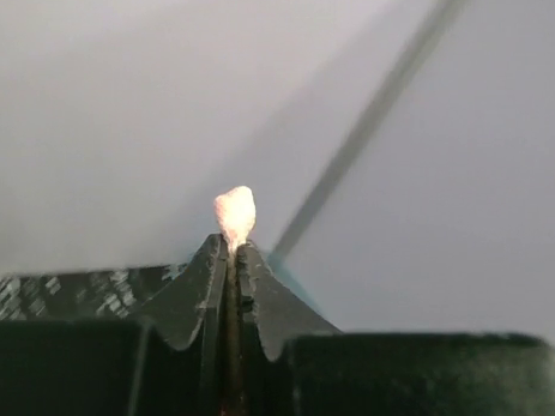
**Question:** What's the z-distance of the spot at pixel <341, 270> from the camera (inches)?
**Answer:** Maybe 43.2 inches.

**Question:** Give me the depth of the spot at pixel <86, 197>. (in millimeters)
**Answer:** I'd say 748 millimeters.

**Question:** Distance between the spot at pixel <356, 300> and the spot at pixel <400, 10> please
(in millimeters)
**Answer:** Roughly 605 millimeters.

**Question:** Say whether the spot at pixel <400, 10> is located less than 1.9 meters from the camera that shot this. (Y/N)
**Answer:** Y.

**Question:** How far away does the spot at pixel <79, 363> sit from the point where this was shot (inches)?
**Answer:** The camera is 1.3 inches from the spot at pixel <79, 363>.

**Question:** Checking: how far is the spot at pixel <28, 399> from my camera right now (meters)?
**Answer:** Maybe 0.032 meters.

